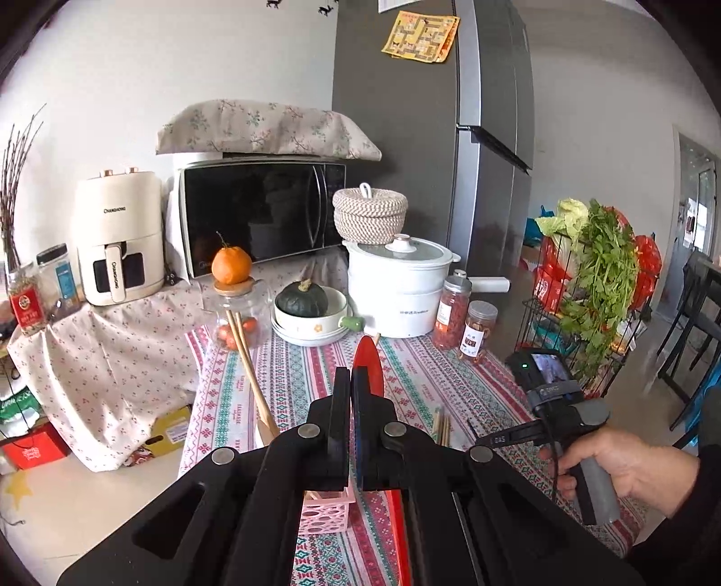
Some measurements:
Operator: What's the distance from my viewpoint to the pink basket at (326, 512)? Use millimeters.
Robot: Approximately 200mm.
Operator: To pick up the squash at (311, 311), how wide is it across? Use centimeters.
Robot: Just about 10.8cm.
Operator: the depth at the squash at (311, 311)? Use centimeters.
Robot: 53.6cm or so.
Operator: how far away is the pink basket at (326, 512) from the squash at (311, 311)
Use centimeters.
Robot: About 38.3cm apart.
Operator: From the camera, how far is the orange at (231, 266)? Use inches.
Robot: It's roughly 19.2in from the lens.
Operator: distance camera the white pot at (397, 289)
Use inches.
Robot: Approximately 21.1in.
